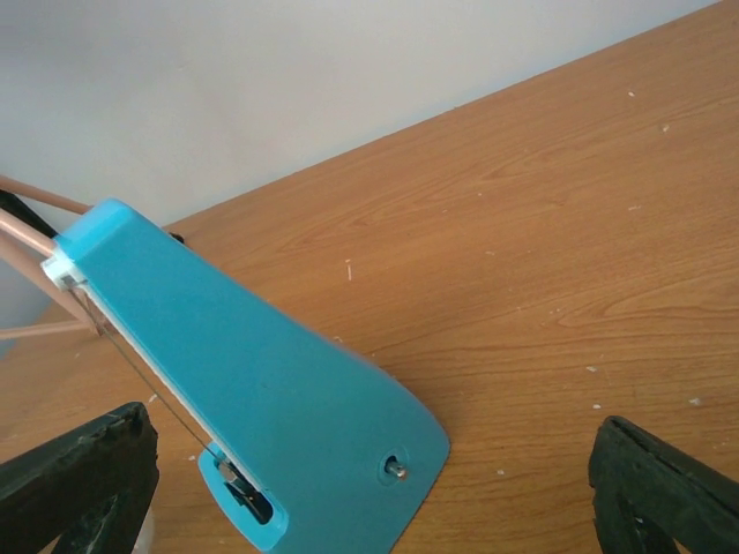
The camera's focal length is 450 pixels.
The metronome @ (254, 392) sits 17.1 cm from the camera.
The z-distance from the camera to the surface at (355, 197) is 52.5 cm.
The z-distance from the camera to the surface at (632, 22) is 50.0 cm.
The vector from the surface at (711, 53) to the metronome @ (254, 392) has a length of 49.4 cm.
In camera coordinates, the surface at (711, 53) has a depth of 40.8 cm.
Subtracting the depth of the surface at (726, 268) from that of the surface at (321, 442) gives -6.0 cm.
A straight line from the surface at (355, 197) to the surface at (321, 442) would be 37.1 cm long.
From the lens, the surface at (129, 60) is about 59.9 cm away.
